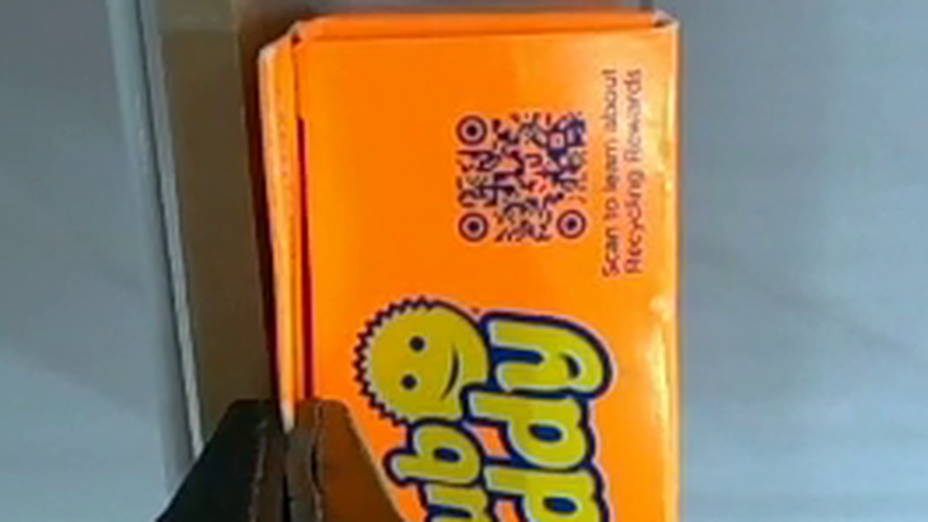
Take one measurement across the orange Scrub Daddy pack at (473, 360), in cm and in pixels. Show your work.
True size ≈ 4.1 cm
Endpoints: (277, 362), (673, 358)
Size in the image = √((673 - 277)² + (362 - 358)²) = 396 px
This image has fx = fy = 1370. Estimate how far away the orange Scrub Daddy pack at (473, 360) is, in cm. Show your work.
Distance = focal length × true size / size in the image = 1370 × 4.1 / 396 = 14.2 cm
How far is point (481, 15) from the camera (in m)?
0.138
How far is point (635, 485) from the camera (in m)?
0.144
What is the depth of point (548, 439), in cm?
14.4
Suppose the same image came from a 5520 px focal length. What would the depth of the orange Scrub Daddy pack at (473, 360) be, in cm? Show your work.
Distance = focal length × true size / size in the image = 5520 × 4.1 / 396 = 57.2 cm
